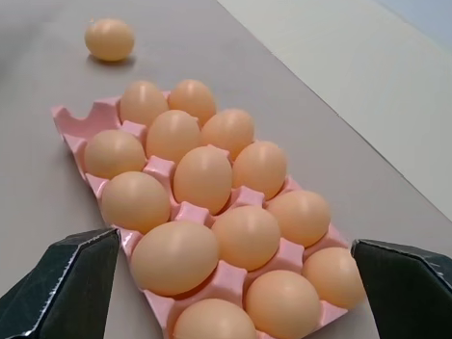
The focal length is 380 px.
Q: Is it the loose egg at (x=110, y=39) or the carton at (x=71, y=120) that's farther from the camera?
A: The loose egg.
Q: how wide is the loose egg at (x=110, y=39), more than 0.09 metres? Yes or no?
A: No.
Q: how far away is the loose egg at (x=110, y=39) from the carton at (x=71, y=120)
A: 13.4 centimetres.
